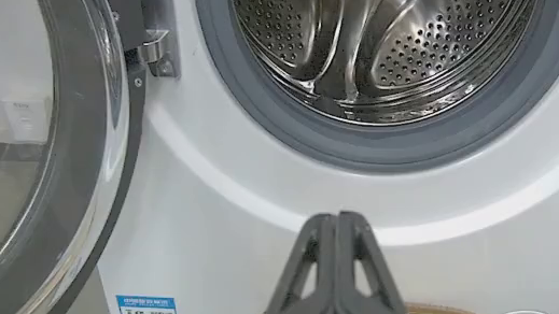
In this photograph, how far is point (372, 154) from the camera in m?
0.53

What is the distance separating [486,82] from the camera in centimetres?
50.5

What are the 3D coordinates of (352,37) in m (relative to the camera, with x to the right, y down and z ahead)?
(0.113, -0.183, 0.819)

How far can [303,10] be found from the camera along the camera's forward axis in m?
0.80

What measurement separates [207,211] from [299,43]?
14.19 inches

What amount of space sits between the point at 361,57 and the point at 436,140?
343mm

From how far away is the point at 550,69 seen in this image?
1.517 feet

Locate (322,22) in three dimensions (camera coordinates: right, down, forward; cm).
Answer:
(6.6, -20.2, 81.2)

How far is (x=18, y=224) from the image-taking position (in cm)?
38.2

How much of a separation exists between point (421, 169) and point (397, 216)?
2.34 inches

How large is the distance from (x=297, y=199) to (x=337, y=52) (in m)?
0.35

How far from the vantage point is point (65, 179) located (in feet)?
1.25

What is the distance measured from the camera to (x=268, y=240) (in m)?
0.57

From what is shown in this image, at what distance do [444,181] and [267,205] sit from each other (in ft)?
0.61

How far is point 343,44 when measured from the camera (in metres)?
0.83

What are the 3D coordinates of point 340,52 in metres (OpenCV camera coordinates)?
(0.096, -0.162, 0.831)

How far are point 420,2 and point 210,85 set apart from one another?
411mm

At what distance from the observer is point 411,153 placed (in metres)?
0.52
